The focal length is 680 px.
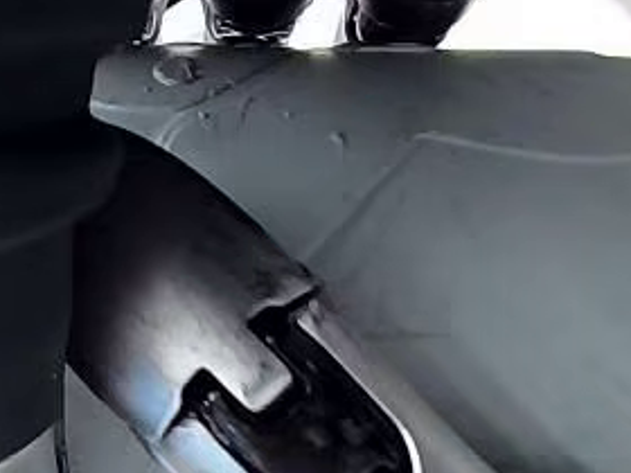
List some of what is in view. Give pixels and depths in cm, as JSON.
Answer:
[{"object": "cup", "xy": [521, 260], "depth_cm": 9.3}]

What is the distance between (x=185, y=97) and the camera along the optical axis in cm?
9.4

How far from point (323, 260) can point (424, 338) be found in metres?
0.01

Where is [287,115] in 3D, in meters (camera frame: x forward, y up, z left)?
(0.094, 0.015, 0.004)

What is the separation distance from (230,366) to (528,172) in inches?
2.03

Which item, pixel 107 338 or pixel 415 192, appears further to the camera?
pixel 415 192

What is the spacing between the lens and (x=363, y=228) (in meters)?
0.09

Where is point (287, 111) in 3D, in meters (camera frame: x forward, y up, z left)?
(0.095, 0.016, 0.004)

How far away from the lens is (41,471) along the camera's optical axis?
5.7 centimetres

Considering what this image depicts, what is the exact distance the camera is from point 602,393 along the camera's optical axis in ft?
0.31

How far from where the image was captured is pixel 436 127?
0.317 feet

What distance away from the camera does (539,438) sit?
90 millimetres

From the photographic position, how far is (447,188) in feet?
0.31

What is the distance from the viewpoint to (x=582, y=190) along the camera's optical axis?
9.8cm

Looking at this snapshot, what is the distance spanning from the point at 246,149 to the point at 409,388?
0.126ft

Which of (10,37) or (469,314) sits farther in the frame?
(469,314)
